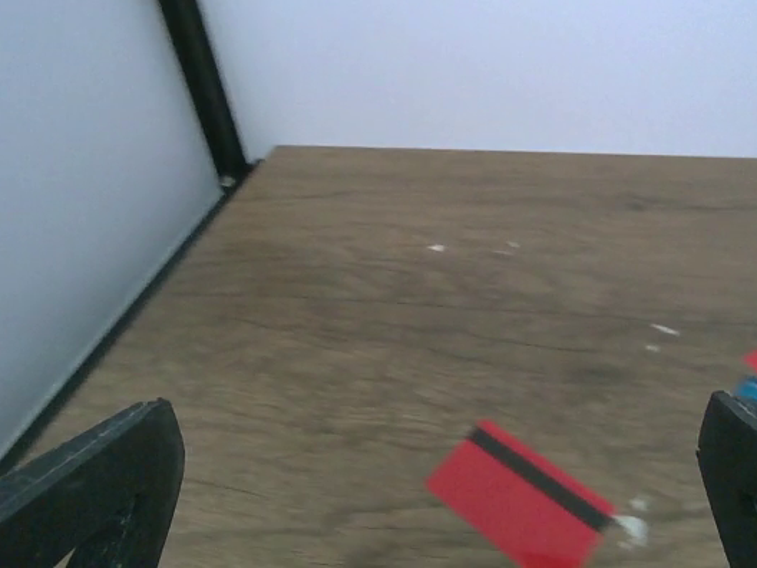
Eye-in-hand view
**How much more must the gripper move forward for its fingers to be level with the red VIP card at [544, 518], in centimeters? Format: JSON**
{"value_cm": 12.4}

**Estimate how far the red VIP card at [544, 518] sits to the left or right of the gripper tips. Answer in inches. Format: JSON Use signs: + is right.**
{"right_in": 2.1}

